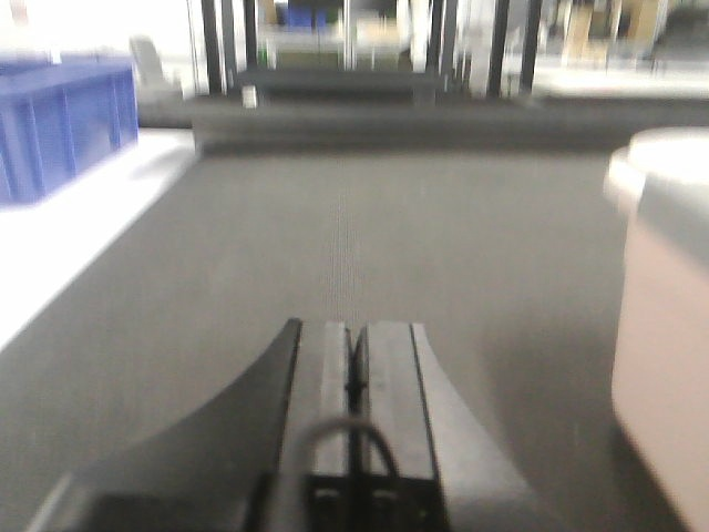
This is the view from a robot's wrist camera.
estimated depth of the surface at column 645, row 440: 11.1 in
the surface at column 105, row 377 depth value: 14.3 in
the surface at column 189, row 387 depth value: 13.9 in
